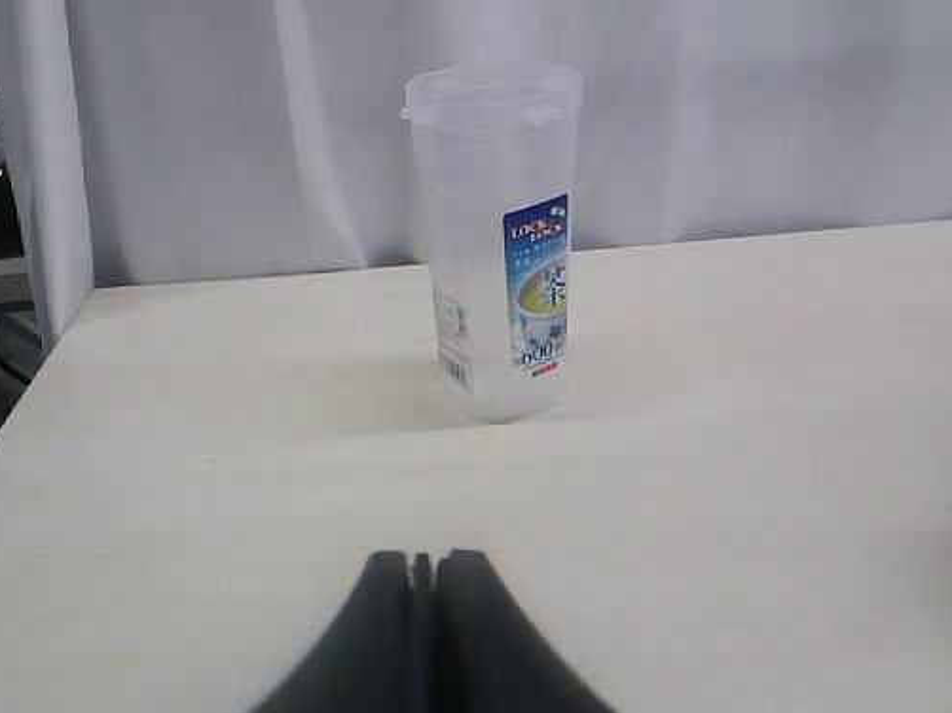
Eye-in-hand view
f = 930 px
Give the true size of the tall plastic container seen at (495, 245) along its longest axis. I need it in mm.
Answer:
~179 millimeters
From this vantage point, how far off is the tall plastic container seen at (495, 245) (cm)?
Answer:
~43.8 centimeters
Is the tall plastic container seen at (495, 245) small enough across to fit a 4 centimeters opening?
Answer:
no
